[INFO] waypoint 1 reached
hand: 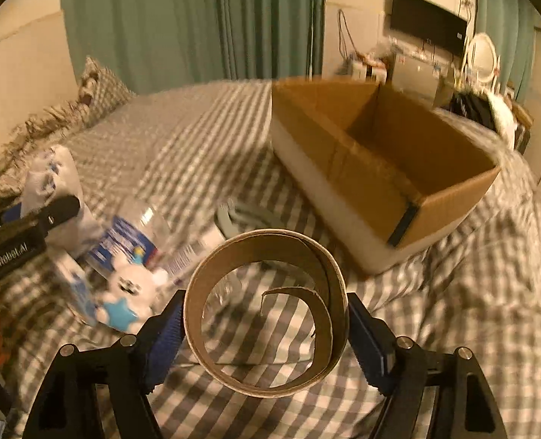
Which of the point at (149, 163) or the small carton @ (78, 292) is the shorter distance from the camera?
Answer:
the small carton @ (78, 292)
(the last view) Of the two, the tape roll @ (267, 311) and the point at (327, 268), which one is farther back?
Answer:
the tape roll @ (267, 311)
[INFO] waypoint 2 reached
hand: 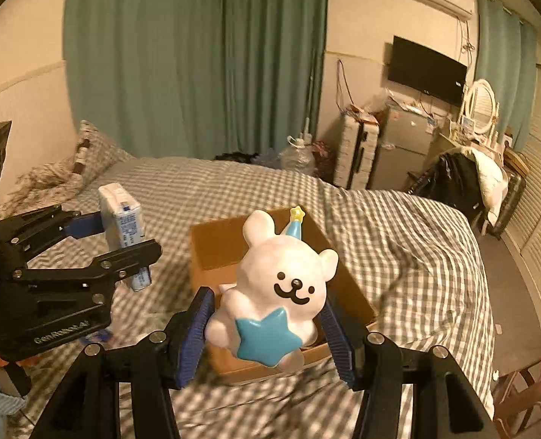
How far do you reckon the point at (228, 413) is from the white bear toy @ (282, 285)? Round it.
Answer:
approx. 27 cm
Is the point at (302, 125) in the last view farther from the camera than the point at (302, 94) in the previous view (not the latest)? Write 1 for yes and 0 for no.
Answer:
1
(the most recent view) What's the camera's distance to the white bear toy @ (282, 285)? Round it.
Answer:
approx. 8 cm
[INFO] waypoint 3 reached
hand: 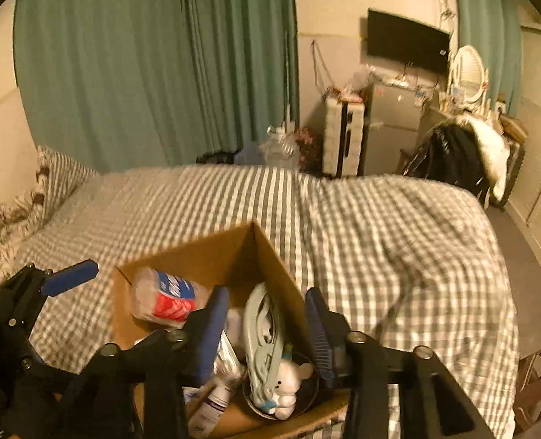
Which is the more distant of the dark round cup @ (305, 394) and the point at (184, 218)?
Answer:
the point at (184, 218)
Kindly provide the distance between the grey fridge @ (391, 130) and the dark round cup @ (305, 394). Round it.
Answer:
approx. 167 cm
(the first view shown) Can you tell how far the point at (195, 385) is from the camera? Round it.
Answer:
approx. 12 cm
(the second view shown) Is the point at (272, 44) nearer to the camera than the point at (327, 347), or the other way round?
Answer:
the point at (327, 347)
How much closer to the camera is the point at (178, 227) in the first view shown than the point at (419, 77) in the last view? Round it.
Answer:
110 cm
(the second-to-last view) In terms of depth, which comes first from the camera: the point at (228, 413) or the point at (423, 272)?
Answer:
the point at (228, 413)
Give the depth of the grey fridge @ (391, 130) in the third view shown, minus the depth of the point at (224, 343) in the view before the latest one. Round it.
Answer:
132 cm
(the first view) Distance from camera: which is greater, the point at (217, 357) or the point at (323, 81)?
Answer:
the point at (323, 81)
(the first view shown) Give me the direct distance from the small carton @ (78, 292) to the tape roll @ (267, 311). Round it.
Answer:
approx. 17 cm
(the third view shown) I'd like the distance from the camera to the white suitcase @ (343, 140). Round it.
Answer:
approx. 151 cm
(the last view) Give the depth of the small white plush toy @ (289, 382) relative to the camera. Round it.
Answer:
approx. 18 cm
